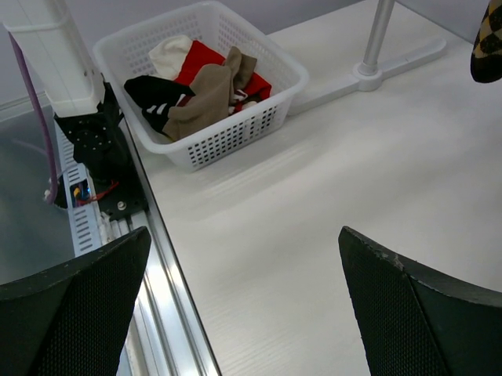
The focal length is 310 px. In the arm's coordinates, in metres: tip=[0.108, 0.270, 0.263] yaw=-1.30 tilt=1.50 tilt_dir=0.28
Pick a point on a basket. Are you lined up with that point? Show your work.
Basket: pixel (228, 133)
Where the gripper would land, going straight down: (263, 337)
Error right in the image ≈ -0.041 m
Error up in the image ≈ 0.266 m
Image right, in the arm's axes = (cos(yaw), sin(yaw)) = (cos(-1.30), sin(-1.30)) = (0.267, -0.964)
Image up, in the arm's axes = (-sin(yaw), cos(yaw)) = (0.964, 0.267)
Move = error right × image right + error up × image up = -0.041 × (0.267, -0.964) + 0.266 × (0.964, 0.267) = (0.245, 0.111) m
New position = tip + move = (0.108, 0.270) + (0.245, 0.111) = (0.353, 0.381) m
Length of the move = √(0.245² + 0.111²) = 0.269 m
Lined up (within 0.02 m)? 0.269 ≥ 0.02, so no
